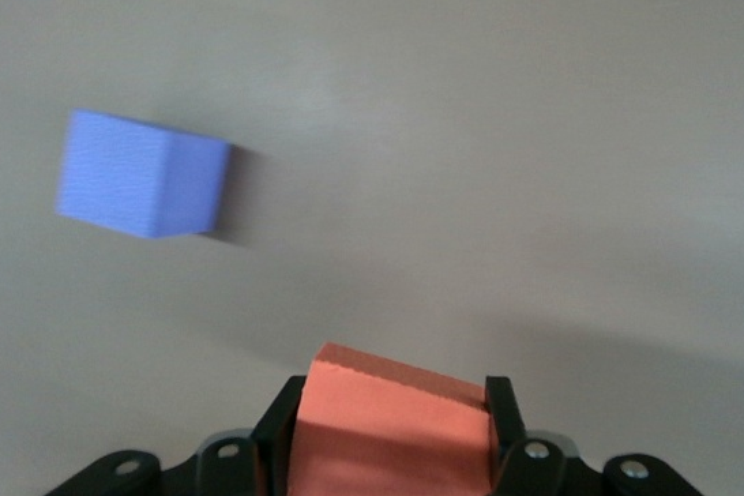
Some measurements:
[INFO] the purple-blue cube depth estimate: 282 mm
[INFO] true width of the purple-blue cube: 61 mm
